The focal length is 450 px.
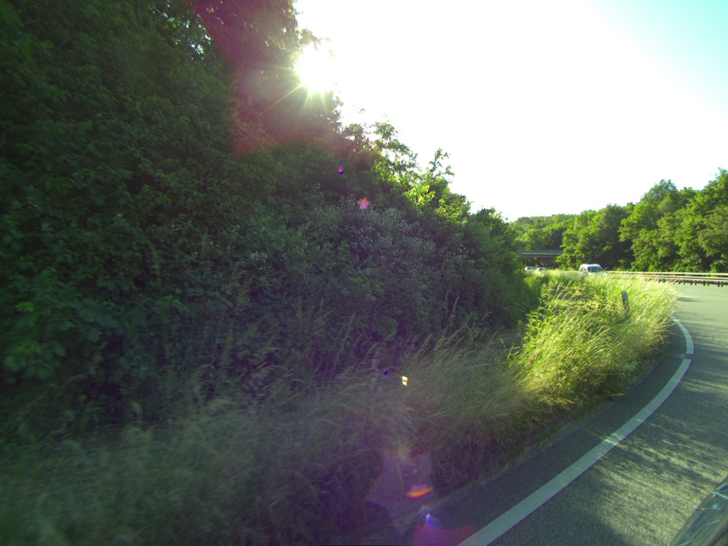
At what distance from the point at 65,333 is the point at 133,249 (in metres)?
1.57

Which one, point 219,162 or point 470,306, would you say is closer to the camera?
point 219,162

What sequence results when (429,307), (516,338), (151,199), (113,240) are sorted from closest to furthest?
(113,240), (151,199), (429,307), (516,338)

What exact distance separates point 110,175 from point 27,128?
102cm

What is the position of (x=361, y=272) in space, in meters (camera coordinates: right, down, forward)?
(-0.03, -0.01, 8.29)

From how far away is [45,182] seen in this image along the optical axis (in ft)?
17.9

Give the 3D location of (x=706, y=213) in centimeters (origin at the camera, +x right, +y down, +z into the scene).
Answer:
(4744, -796, 6267)

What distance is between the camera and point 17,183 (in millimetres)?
5354

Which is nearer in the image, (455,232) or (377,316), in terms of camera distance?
(377,316)

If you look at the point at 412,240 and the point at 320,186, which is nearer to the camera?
the point at 412,240

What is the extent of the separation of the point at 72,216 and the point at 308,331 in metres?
3.35

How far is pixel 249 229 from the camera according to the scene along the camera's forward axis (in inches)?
283

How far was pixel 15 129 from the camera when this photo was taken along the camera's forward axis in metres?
5.49

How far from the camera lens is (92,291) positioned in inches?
225

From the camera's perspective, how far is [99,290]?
580 cm

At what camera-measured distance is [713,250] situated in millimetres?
58562

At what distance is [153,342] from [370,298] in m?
4.07

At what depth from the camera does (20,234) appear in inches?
207

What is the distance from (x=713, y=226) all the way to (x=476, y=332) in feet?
212

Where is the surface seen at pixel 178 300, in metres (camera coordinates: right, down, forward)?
(-2.55, 0.36, 6.19)

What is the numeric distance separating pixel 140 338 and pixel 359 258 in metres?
5.11

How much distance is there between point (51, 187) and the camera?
558cm

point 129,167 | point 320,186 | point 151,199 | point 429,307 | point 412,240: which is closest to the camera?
point 151,199
